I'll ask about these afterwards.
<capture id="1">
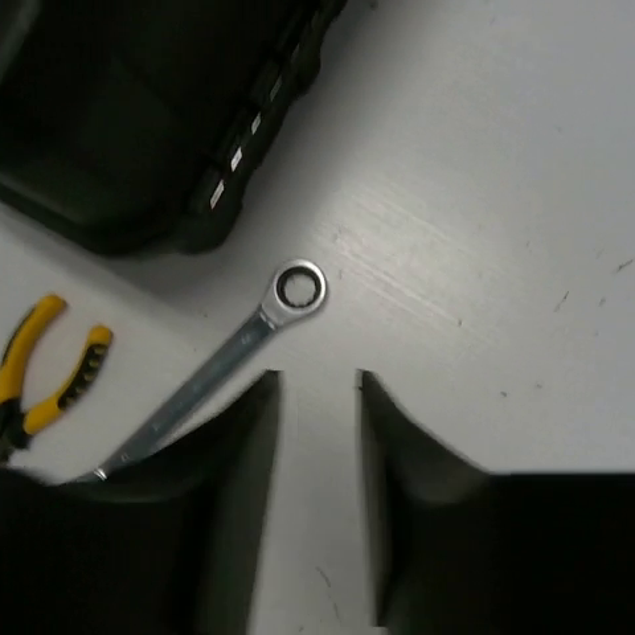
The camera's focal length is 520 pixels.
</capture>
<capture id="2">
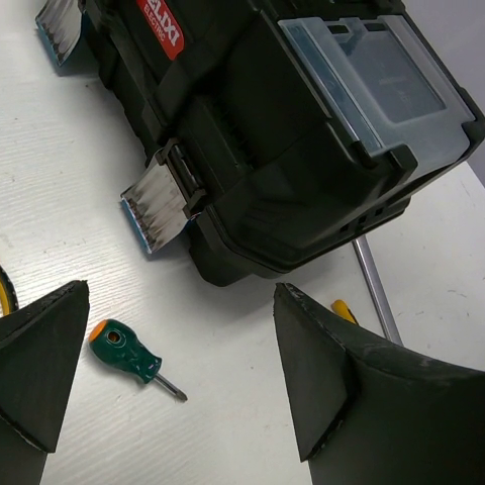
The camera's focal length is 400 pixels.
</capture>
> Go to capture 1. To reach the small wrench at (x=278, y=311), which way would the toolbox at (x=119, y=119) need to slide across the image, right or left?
right
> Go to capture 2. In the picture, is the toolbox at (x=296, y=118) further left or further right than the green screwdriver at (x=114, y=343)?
right
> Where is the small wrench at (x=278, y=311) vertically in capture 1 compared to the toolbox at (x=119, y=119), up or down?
down
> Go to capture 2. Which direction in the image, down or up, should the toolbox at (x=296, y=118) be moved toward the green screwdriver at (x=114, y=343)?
down
